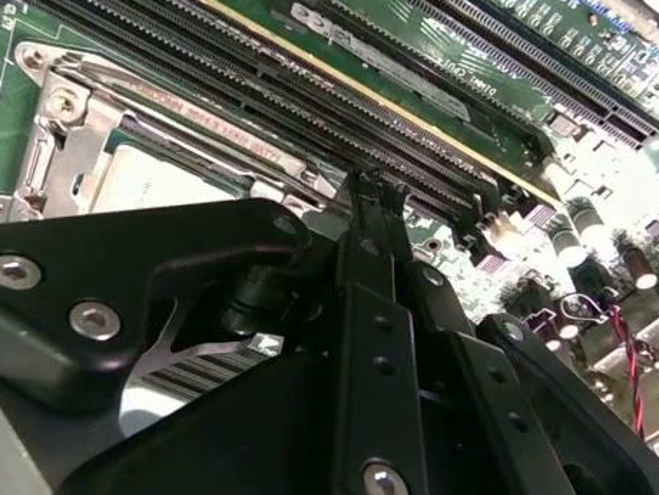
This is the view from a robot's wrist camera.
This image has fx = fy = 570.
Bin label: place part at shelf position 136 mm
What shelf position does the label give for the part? The label gives a shelf position of 136 mm.
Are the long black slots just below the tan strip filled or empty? They look empty
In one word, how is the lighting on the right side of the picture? Bright
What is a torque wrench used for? It is used to tighten a bolt or nut to a set amount of turning force.
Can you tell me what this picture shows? A black robotic gripper reaches over a green circuit board with a metal-framed processor socket and rows of long black slots.
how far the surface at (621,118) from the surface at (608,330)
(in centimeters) 8.1 cm
